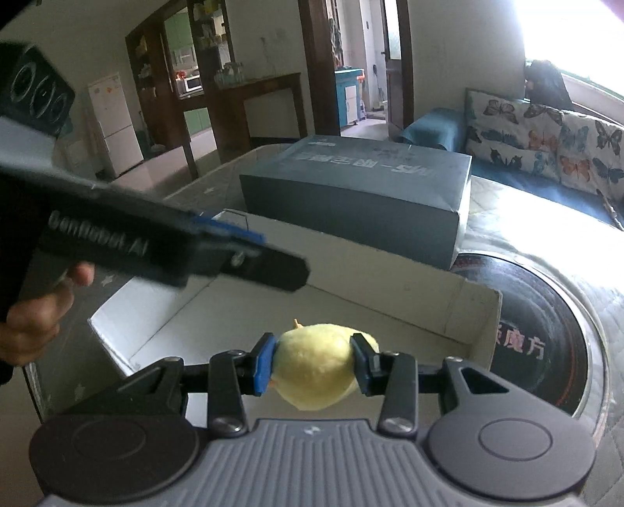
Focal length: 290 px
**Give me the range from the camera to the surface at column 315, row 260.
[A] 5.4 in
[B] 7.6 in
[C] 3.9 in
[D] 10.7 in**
D

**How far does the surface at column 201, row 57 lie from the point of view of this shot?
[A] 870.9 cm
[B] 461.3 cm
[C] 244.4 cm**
C

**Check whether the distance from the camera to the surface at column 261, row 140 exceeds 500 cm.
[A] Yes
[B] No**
B

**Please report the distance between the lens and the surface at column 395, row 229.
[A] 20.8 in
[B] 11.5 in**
B

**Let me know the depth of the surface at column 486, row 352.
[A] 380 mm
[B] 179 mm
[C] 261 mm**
B

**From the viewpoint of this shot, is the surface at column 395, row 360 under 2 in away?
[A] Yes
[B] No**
B

